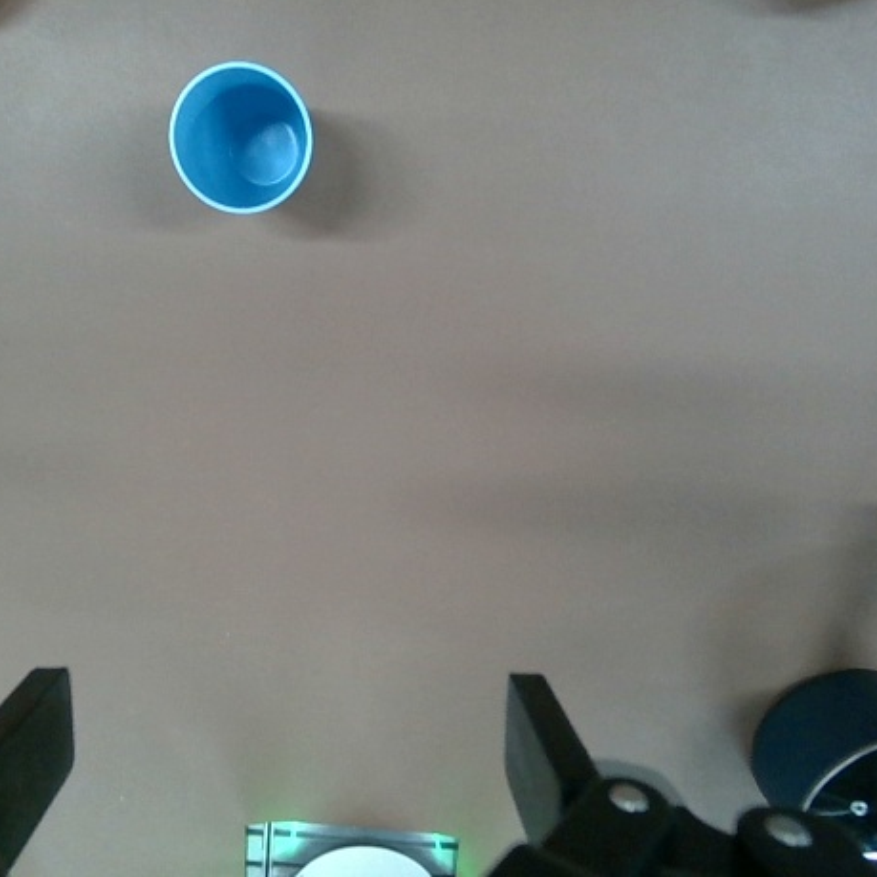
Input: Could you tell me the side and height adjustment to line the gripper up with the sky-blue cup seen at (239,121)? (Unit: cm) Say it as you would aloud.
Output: left by six centimetres, up by twenty-two centimetres
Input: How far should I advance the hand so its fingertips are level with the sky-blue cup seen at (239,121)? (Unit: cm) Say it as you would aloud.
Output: thirty-five centimetres
